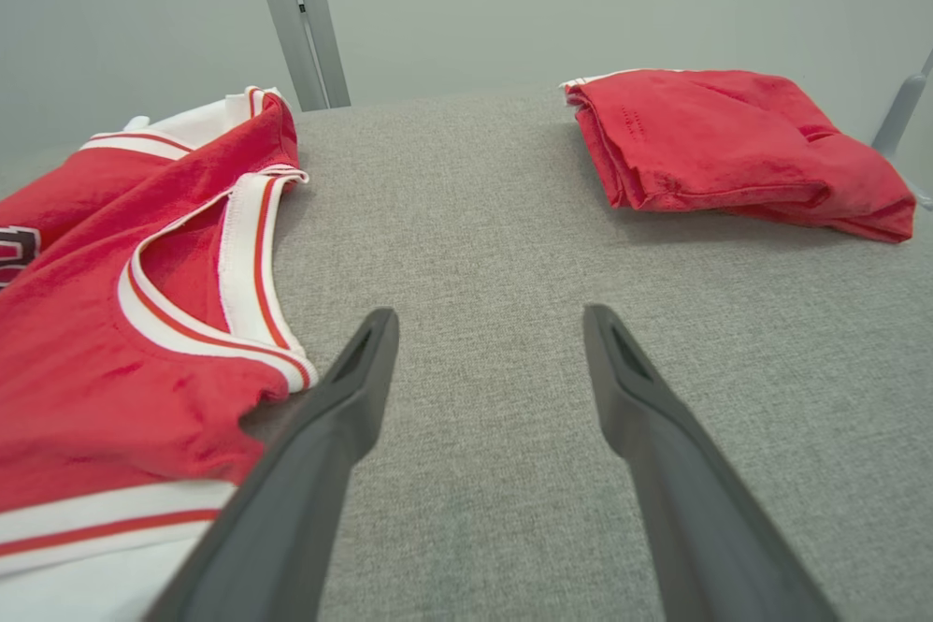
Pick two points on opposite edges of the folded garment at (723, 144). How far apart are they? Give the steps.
Real size ≈ 15.7 cm
Edges: (579, 126), (892, 166)
Apparent size = √((892 - 579)² + (166 - 126)²) = 316 px
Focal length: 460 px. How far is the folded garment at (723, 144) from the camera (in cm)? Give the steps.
Depth = focal length × real size / apparent size = 460 × 15.7 / 316 = 22.9 cm
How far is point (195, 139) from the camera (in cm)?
27.6
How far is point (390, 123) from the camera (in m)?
0.36
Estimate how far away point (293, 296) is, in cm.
21.2
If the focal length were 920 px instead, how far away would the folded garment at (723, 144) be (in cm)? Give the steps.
Depth = focal length × real size / apparent size = 920 × 15.7 / 316 = 45.7 cm
